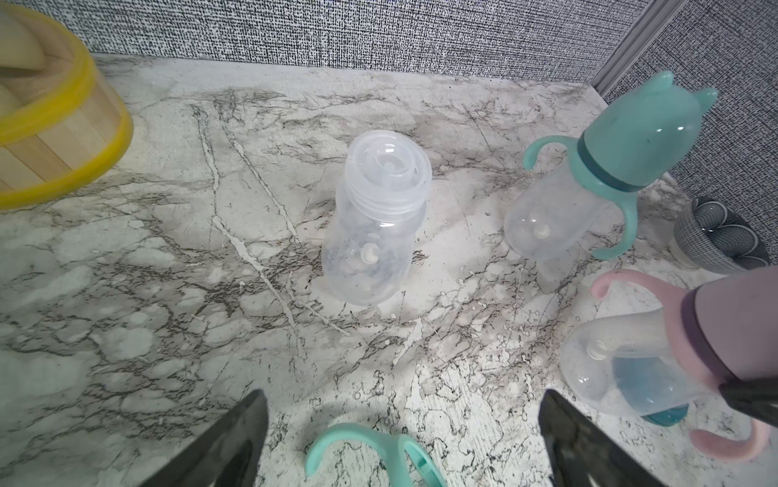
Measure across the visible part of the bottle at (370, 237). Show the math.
Real size ≈ 13.2 cm
Endpoints: (351, 303), (400, 134)
Size in the image = √((400 − 351)² + (303 − 134)²) = 176 px
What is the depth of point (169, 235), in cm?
23.2
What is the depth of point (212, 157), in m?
0.275
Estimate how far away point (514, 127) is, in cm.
43.8
